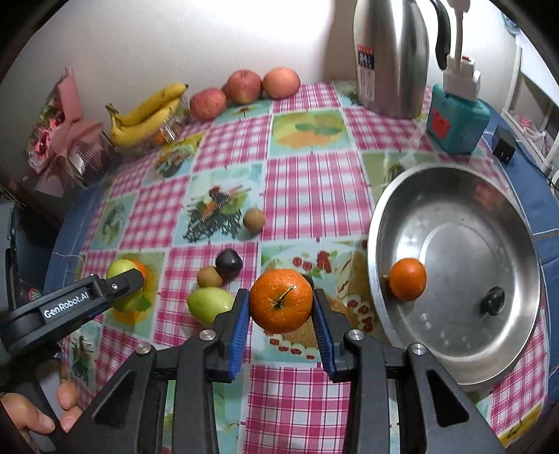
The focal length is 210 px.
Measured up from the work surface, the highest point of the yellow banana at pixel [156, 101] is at 0.100 meters.
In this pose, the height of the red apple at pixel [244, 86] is 0.062 meters.
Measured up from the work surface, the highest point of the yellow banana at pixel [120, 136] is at 0.091 meters.
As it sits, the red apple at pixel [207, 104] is 0.056 meters tall.
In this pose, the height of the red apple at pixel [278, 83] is 0.055 meters.
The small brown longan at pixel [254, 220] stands 0.022 meters high.
